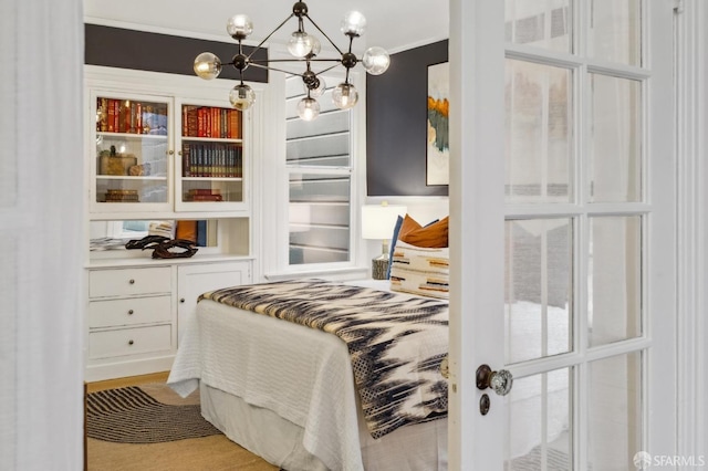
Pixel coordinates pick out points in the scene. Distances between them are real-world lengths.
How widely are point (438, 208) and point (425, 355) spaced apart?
2956mm

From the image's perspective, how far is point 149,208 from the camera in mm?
5453

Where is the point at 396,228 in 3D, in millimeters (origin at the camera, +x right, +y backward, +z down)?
(348, -5719, -59)

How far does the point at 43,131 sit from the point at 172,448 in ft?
10.1

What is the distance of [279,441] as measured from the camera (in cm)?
346

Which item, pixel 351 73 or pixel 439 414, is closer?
pixel 439 414

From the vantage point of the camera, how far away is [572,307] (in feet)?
5.71

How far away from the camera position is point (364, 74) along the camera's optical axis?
6.69 metres

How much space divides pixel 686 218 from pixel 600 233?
413mm

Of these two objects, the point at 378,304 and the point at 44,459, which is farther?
the point at 378,304

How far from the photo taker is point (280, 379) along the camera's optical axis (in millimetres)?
3414

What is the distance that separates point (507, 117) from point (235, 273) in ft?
14.7

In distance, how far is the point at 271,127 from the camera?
238 inches

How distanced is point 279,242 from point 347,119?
1397 millimetres

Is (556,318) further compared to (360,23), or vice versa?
(360,23)

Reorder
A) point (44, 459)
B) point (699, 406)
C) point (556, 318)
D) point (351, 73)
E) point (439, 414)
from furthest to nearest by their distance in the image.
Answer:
1. point (351, 73)
2. point (439, 414)
3. point (699, 406)
4. point (556, 318)
5. point (44, 459)

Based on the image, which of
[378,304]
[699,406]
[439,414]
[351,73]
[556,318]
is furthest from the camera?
[351,73]

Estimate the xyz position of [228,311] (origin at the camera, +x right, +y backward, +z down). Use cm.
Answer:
(-72, -399, 43)

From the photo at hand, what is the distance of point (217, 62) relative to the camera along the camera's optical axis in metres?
3.96

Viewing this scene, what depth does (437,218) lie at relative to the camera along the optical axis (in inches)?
233

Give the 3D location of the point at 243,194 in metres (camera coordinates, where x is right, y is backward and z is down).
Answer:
(-0.93, -5.90, -0.35)

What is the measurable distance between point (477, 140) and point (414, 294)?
278cm

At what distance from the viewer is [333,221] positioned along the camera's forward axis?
21.7 feet
